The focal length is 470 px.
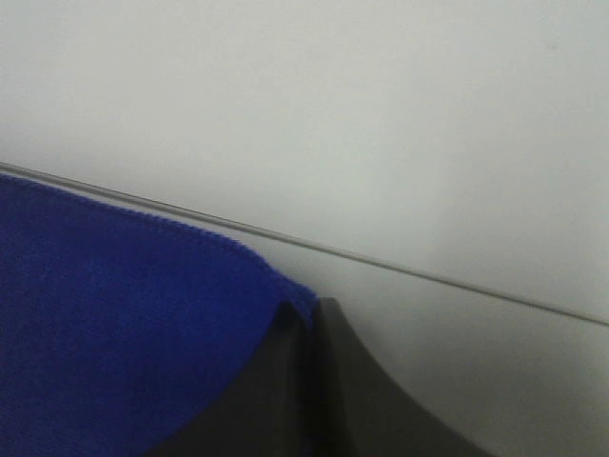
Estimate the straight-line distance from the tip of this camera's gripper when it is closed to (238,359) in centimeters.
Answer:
4.5

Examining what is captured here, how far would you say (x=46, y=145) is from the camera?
200mm

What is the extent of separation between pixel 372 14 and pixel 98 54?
0.13 metres

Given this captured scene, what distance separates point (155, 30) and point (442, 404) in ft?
0.66

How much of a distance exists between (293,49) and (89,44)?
9.5 centimetres

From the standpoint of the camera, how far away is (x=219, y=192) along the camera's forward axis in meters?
0.19

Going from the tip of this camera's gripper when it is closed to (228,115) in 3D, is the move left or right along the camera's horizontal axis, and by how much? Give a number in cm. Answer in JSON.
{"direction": "left", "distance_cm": 3.3}

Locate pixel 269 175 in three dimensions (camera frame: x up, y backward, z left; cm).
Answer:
(1.5, -19.5, 1.4)

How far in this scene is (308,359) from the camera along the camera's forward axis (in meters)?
0.11

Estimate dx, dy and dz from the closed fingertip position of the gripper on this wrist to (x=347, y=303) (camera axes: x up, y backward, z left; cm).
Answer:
(-0.2, -5.1, -1.5)

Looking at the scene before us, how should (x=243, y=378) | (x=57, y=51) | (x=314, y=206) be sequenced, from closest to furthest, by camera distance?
(x=243, y=378) → (x=314, y=206) → (x=57, y=51)

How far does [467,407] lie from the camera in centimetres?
15.7

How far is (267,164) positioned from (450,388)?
0.11 m

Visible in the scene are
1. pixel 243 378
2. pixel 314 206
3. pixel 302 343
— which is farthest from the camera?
pixel 314 206

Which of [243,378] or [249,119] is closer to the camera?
[243,378]

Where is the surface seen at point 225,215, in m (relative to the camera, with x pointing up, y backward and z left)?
(-0.001, -0.186, 0.031)

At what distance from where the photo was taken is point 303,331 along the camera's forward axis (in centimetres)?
10.3

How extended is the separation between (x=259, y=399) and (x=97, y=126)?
0.547ft

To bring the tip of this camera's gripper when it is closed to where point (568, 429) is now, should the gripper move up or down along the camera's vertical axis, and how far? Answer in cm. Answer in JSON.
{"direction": "down", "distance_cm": 3.9}

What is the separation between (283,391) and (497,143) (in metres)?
0.16

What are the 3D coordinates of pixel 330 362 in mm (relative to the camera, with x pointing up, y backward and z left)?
(-27, -87, -5)

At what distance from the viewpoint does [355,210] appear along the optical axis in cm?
18.8

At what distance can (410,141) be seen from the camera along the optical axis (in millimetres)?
202

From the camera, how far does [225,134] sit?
203mm

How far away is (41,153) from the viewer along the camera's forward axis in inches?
7.81
